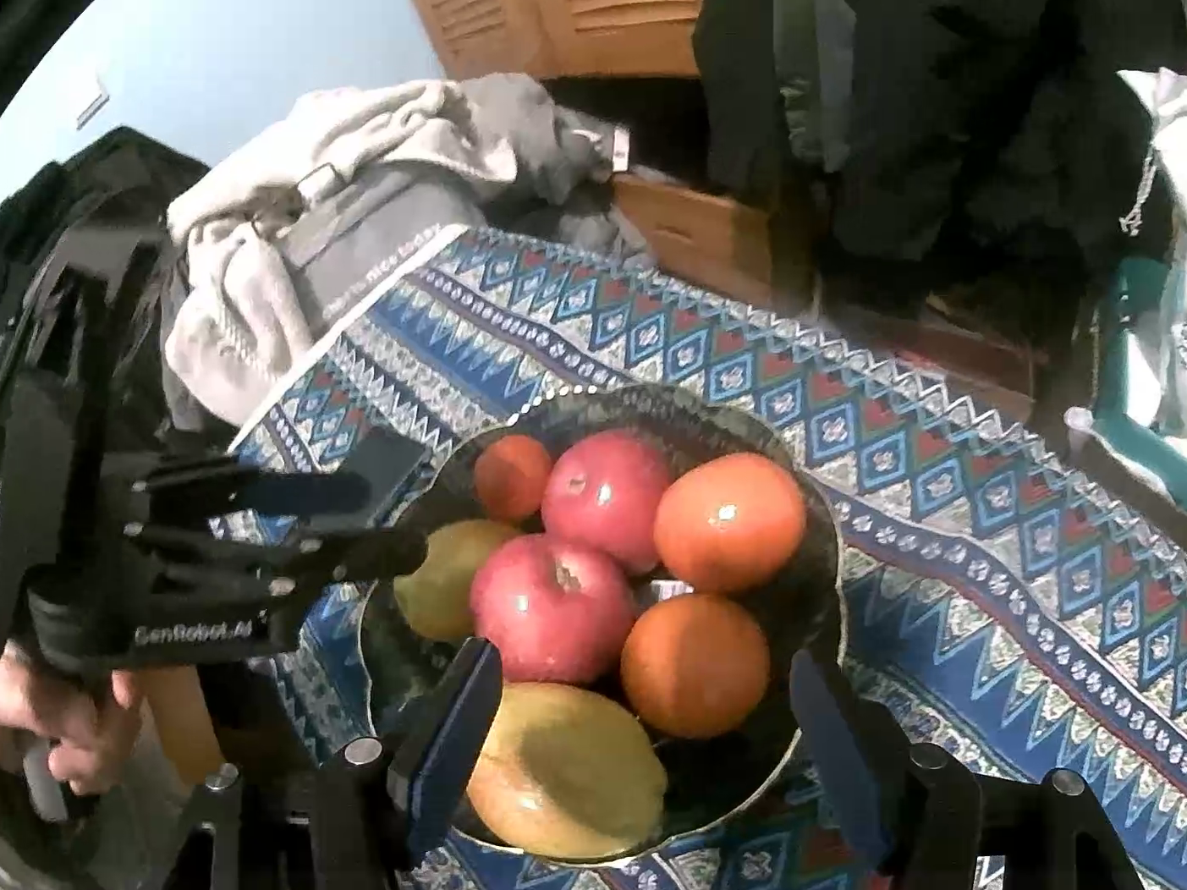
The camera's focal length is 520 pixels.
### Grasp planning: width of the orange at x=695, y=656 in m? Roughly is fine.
Roughly 0.06 meters.

